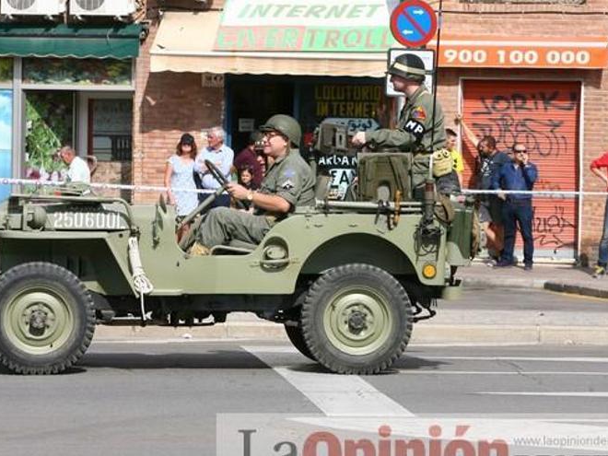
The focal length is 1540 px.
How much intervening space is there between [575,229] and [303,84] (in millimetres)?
4505

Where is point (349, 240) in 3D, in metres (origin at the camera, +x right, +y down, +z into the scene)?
(0.32, 0.09, 10.80)

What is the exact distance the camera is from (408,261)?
10.8 m

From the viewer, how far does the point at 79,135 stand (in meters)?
23.2

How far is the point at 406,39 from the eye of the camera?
1738 centimetres

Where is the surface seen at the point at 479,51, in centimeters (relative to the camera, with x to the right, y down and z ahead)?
(247, -249, 2165)

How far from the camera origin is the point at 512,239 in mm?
21576

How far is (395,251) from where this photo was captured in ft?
35.7

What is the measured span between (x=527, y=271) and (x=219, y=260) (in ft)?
37.3

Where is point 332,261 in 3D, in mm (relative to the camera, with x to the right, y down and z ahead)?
(198, 234, 10832)

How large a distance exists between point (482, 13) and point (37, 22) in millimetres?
6382

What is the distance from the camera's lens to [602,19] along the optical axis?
21923mm

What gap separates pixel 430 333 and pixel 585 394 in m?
3.79

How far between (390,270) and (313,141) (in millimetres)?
1066

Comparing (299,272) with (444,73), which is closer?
(299,272)

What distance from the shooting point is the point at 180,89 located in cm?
2244

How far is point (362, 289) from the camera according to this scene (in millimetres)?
10663

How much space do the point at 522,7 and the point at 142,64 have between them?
5.54m

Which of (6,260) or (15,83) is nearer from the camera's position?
(6,260)

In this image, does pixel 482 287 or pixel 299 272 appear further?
pixel 482 287

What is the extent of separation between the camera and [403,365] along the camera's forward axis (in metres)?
11.6
